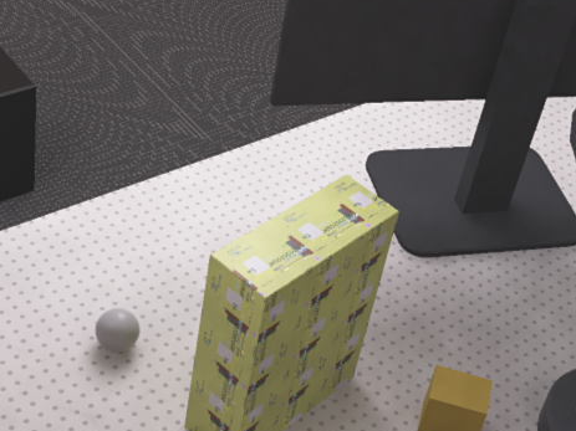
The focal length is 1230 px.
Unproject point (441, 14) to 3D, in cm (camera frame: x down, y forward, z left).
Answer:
(-19.3, 116.9, -14.7)

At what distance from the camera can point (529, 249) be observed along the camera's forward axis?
1.315m

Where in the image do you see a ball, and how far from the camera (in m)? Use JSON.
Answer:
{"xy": [117, 329], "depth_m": 1.105}

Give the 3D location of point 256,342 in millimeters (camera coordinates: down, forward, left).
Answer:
(97, 944, 24)

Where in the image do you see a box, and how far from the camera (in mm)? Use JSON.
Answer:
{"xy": [286, 317], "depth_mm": 959}

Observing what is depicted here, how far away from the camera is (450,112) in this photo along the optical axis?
1487 millimetres

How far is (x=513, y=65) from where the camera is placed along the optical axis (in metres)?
1.200

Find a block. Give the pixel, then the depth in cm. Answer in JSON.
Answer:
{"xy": [454, 408], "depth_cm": 107.3}

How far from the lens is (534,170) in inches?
55.46

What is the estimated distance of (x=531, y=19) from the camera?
1165mm

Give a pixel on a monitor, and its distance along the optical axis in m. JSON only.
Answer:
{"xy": [508, 21], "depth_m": 1.195}

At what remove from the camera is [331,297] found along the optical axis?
1003mm

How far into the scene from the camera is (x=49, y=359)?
3.654 ft

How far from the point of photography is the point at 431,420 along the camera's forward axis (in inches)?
42.91
